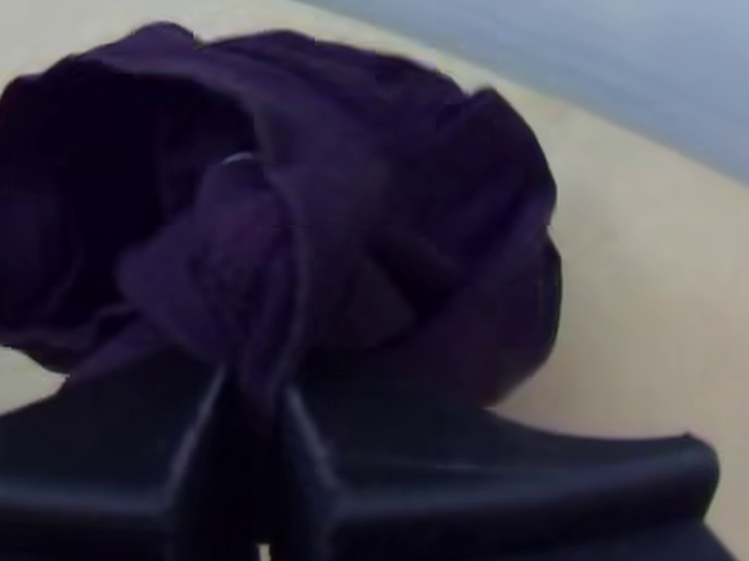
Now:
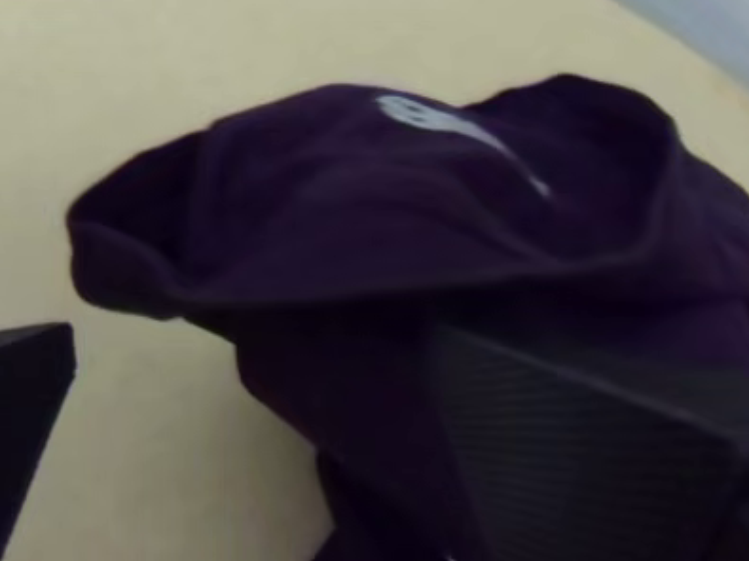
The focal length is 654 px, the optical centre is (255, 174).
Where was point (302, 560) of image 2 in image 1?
hidden
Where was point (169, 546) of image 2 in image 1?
hidden
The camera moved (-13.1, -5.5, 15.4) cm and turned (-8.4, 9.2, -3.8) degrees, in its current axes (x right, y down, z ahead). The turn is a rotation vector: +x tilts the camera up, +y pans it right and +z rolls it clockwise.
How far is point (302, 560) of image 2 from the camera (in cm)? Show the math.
Same point in image 1: hidden, so can't triangulate
Estimated depth ≈ 18.6 cm
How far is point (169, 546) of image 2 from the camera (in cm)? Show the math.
Same point in image 1: hidden, so can't triangulate
Estimated depth ≈ 18.9 cm
